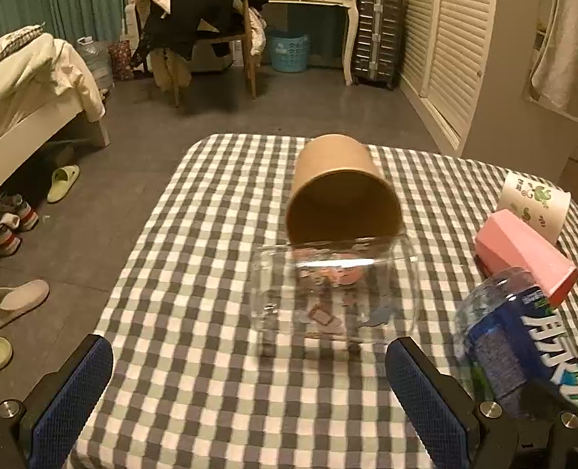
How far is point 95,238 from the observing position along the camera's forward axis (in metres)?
0.973

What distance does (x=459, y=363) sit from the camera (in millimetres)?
203

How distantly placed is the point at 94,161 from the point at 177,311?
1437 millimetres

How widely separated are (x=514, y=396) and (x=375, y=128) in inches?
66.46

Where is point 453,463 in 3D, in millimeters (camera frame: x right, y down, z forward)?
(43, 55, 60)

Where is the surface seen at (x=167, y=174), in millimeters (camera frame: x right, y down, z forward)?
(-484, -246, 1263)

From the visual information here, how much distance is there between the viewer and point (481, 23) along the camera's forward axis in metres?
1.002

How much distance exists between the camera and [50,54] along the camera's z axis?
0.856 meters

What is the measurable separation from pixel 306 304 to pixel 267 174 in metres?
0.202

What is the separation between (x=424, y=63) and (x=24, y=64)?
202.3 cm

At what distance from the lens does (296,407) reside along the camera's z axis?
0.179 metres

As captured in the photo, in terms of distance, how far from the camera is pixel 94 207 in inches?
42.98

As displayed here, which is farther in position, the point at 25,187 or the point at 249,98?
the point at 249,98

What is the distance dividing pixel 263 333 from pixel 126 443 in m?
0.115

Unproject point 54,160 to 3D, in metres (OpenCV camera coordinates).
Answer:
(-1.078, -0.359, 1.249)

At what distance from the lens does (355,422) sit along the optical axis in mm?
173

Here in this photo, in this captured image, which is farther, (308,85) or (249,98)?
(308,85)

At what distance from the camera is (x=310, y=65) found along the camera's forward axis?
8.011 feet

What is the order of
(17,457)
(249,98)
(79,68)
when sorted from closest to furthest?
(17,457) → (79,68) → (249,98)

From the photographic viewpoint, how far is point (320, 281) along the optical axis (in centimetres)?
18.3

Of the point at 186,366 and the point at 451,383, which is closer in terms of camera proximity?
the point at 451,383

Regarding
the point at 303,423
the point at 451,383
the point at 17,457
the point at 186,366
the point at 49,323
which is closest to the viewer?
the point at 17,457

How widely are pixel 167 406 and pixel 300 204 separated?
0.552 feet
